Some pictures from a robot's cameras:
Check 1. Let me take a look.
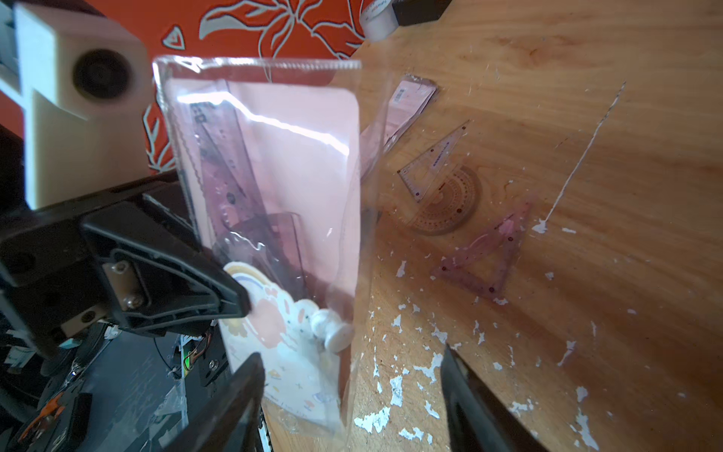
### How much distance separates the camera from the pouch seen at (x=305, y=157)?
0.084m

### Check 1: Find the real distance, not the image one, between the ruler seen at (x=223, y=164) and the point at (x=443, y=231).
0.248m

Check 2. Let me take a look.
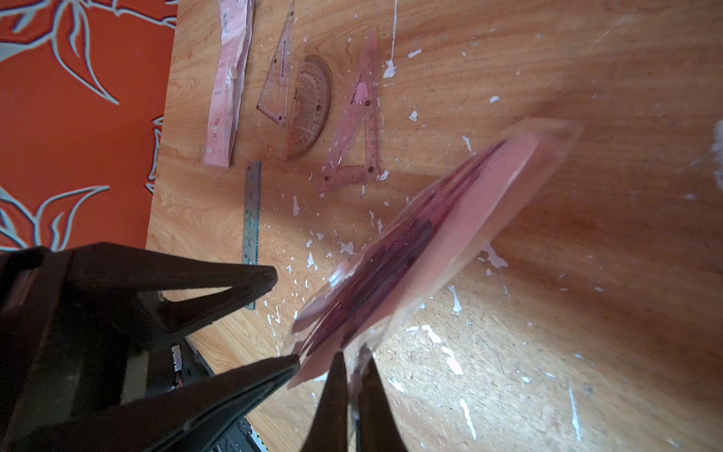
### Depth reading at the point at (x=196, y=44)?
0.454m

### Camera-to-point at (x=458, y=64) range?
0.164m

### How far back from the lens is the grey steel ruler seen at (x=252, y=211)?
0.300m

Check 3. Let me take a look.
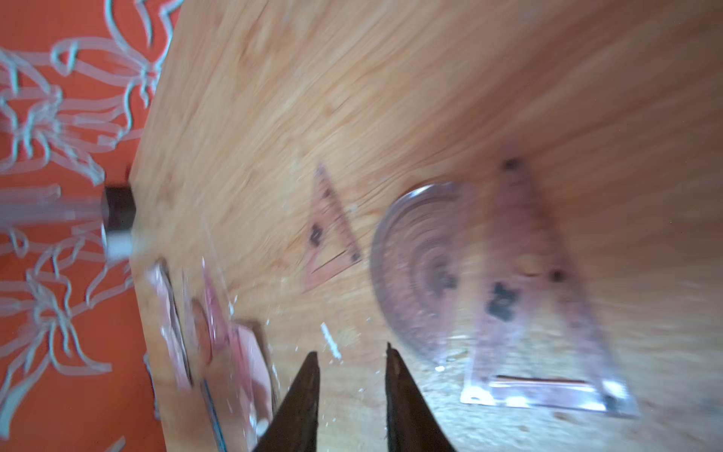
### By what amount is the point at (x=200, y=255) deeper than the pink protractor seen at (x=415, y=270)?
0.218m

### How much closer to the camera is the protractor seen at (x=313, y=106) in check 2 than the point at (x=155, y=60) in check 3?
0.170m

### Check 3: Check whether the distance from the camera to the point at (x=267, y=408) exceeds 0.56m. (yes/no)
no

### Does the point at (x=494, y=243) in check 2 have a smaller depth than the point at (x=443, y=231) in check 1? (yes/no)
yes

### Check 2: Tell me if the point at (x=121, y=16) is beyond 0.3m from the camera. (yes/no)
yes

